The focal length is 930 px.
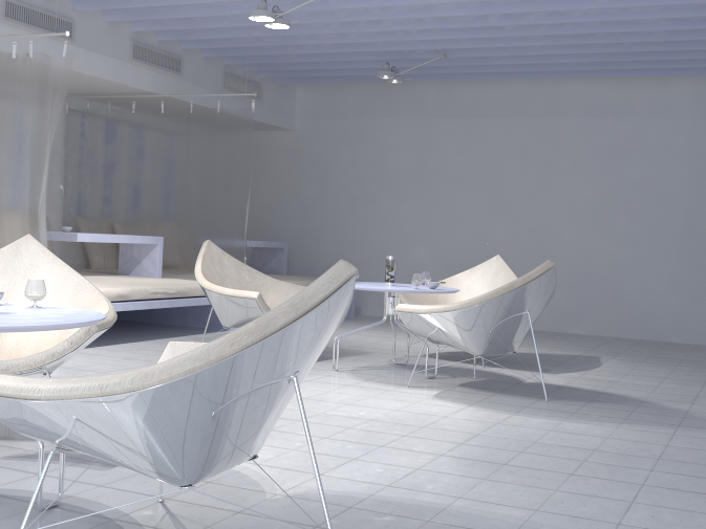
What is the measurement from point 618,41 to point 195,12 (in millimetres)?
3266

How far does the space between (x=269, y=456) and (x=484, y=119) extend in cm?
673

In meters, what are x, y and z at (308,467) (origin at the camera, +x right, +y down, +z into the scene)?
(-0.15, 0.71, 3.27)

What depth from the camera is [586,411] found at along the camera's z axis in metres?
4.70

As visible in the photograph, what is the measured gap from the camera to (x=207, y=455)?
2.15 m

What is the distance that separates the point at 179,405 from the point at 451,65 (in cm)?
696

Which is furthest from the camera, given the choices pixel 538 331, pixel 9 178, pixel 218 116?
pixel 538 331

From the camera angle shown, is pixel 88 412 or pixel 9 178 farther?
pixel 9 178

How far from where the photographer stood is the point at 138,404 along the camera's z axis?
6.47 ft

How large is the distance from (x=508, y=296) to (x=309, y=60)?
4.53 meters

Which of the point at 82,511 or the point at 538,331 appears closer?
the point at 82,511

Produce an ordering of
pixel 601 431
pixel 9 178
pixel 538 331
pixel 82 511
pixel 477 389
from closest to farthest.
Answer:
pixel 82 511 < pixel 601 431 < pixel 477 389 < pixel 9 178 < pixel 538 331

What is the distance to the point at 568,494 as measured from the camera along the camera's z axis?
306 cm

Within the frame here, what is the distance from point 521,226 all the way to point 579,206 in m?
0.61

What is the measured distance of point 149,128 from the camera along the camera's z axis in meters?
8.16

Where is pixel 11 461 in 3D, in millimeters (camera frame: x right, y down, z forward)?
(-1151, 664, 3164)

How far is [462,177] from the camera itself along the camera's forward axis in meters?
9.65

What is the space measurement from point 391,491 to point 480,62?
238 inches

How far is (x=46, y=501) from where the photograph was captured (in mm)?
2728

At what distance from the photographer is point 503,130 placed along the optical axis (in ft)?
31.1

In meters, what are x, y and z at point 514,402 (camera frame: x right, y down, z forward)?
(0.85, 0.73, 4.85)

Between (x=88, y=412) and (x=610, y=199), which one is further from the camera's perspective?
(x=610, y=199)

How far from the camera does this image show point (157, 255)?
7985mm
